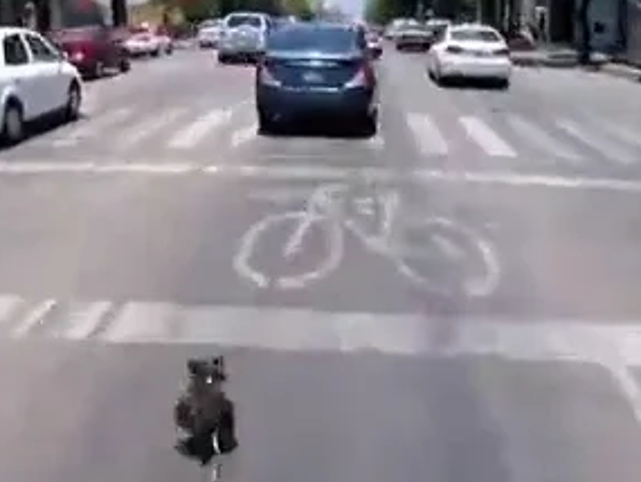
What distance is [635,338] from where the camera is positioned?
35.0 ft

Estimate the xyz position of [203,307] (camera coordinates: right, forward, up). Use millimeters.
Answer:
(-803, 11542, -456)

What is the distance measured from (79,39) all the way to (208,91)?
33.2 ft

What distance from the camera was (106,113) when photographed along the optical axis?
95.4 ft

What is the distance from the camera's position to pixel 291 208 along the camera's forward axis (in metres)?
16.2

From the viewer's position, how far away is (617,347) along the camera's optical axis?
10.4 metres

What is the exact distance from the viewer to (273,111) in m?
23.9

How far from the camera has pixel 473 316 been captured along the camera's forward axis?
11407 mm

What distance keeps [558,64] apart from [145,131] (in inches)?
1430

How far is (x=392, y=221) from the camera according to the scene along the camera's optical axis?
50.7 feet

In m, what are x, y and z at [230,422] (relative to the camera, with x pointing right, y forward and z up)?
(-0.44, 8.26, -0.89)

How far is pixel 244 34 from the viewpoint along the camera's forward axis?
56031 millimetres

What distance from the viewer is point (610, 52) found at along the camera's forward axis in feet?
224

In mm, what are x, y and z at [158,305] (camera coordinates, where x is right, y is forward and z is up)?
(-1118, 11599, -443)
